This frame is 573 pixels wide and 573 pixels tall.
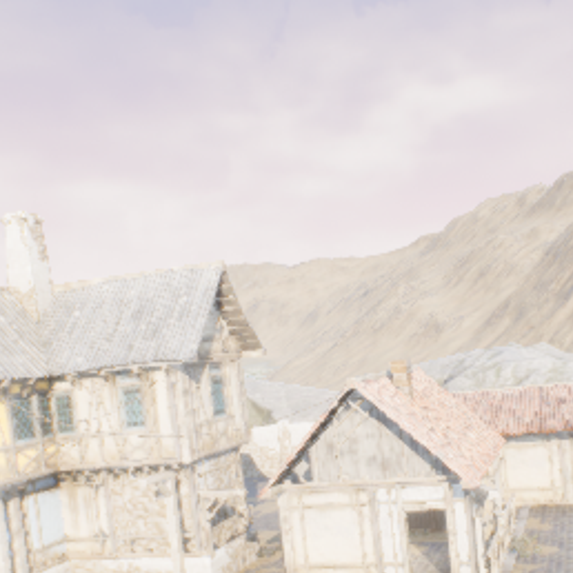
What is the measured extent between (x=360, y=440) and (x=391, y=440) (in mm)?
916

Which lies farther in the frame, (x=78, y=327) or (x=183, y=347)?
(x=78, y=327)

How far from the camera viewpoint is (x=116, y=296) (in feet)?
79.7

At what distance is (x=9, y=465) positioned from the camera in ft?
69.7

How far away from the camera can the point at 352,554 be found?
19506 mm

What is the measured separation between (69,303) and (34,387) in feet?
11.3

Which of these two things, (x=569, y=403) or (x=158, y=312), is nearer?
(x=158, y=312)

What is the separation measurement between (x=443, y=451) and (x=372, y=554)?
382 cm

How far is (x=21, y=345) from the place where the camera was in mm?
23105

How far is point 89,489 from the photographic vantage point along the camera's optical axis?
2323cm

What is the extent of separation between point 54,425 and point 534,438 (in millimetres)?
17176

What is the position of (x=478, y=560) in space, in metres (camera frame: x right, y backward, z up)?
(5.19, -17.88, -7.46)

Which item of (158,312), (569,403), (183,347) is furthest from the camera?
(569,403)

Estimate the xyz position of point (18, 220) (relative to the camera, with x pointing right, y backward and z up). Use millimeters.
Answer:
(-8525, -25363, 1879)

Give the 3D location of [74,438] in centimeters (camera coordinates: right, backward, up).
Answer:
(-642, -2280, -489)

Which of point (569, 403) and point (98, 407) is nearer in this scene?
point (98, 407)

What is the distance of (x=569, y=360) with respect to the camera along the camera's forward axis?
43873 millimetres

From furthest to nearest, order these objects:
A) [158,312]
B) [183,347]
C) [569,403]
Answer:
[569,403]
[158,312]
[183,347]

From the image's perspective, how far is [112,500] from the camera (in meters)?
22.8

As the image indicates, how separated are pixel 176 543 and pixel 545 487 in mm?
14146

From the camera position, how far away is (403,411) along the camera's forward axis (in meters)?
19.2

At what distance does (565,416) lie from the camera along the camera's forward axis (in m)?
25.9

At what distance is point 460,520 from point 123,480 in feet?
35.2
